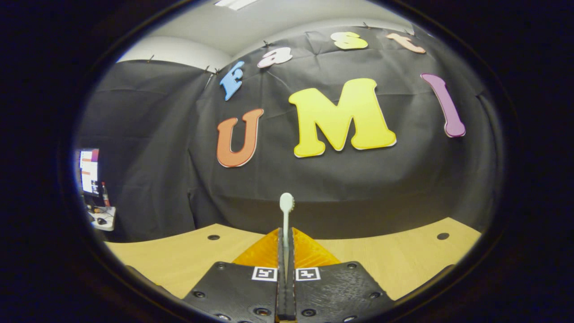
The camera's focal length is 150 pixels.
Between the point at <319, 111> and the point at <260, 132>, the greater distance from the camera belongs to the point at <260, 132>.
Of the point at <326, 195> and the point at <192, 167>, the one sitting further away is the point at <192, 167>.
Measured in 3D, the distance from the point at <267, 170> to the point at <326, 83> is forty-nine centimetres.
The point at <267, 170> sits fifty-six centimetres from the camera.
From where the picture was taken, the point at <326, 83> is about fifty-one centimetres away.
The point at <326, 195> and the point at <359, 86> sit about fifty centimetres from each other.
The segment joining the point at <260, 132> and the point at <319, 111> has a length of twenty-eight centimetres.
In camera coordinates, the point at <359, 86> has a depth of forty-four centimetres.
